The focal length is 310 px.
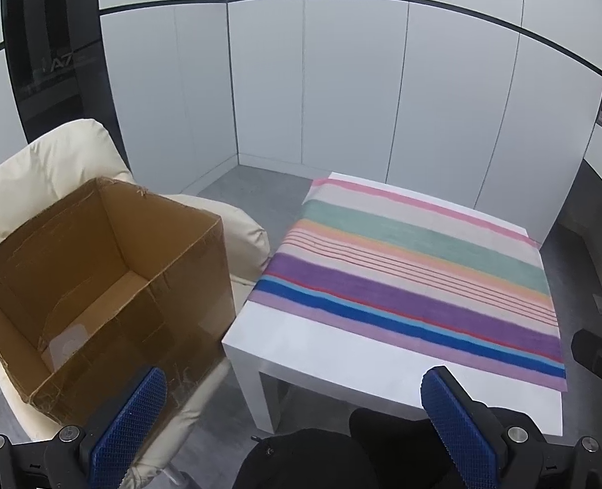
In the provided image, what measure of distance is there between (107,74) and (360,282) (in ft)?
3.69

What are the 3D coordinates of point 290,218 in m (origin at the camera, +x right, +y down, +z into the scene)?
(-0.049, -0.120, 1.409)

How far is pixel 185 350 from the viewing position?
0.33m

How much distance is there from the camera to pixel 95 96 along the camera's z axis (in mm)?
831

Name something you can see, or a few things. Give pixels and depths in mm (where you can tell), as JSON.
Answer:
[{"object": "white table", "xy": [344, 368], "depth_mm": 374}, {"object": "cream padded chair", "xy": [11, 193]}]

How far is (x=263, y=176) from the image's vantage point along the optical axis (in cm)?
171.4

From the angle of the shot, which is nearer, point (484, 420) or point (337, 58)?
point (484, 420)

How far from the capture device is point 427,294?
1.555 feet

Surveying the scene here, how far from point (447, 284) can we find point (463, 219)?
24.7cm

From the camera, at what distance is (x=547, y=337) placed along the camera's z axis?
1.303 feet

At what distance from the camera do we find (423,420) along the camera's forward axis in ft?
1.09

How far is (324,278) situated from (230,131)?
1441 millimetres

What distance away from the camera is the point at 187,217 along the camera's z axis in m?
0.35

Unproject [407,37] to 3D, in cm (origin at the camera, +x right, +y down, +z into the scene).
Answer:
(44.6, -89.0, 101.8)

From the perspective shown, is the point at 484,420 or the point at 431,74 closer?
the point at 484,420

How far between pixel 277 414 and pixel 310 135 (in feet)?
4.32

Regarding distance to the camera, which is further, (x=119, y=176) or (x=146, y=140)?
(x=146, y=140)

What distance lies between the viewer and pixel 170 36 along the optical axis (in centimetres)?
101.2
